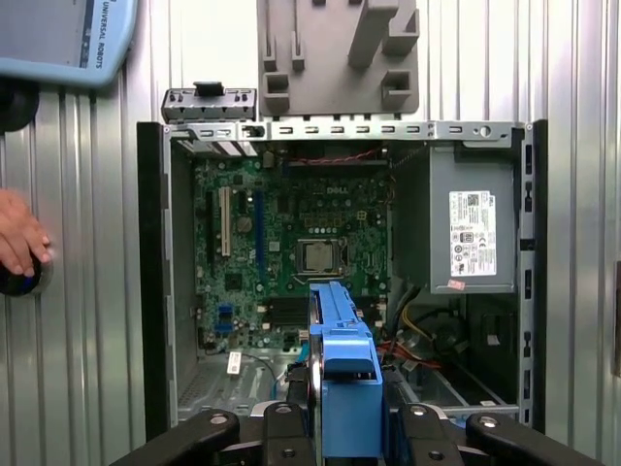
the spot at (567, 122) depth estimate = 51 centimetres
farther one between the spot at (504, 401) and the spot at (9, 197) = The spot at (9, 197)
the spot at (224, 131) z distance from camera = 33 centimetres
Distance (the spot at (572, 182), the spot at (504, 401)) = 32 centimetres
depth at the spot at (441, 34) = 50 centimetres
